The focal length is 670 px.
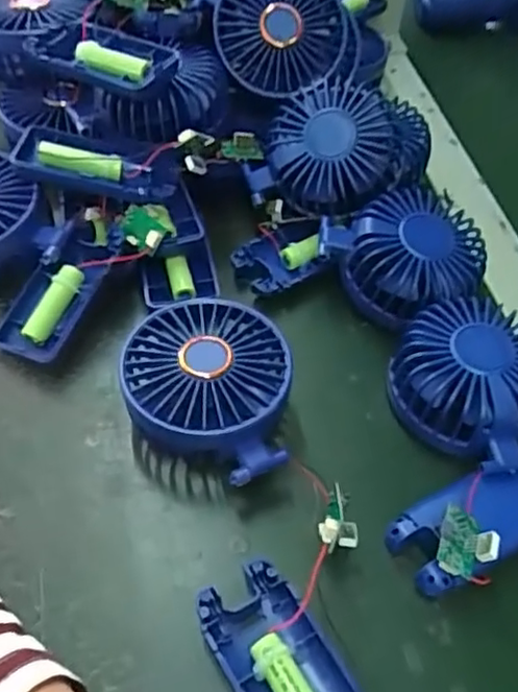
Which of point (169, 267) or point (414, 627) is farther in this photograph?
point (169, 267)

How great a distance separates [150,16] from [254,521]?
0.331m

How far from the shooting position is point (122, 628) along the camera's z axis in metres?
0.301

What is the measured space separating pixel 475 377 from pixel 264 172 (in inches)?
7.78

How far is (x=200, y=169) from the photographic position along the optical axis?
424 millimetres

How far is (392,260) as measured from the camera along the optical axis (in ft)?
1.287

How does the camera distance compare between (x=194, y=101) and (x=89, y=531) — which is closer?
(x=89, y=531)

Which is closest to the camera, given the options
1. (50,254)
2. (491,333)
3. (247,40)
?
(491,333)

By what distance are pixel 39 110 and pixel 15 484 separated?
0.270 meters

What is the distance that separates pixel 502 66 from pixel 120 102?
476 mm

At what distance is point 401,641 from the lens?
30.3 cm

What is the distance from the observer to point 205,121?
447 millimetres

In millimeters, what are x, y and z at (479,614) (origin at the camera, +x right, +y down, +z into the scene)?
(105, 128, 310)

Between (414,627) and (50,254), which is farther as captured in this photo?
(50,254)

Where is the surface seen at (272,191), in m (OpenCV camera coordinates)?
(0.009, -0.100, 0.439)

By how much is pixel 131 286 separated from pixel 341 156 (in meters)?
0.154

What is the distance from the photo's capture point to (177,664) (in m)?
0.291

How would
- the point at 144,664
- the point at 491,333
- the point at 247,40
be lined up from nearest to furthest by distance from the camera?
the point at 144,664
the point at 491,333
the point at 247,40

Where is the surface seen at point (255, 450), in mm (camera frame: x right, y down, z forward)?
(-1, 52, 329)

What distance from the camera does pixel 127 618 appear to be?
304 millimetres

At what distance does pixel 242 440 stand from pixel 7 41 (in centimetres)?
31.6

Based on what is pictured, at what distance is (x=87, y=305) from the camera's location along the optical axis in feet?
1.291

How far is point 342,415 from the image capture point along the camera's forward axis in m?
0.433
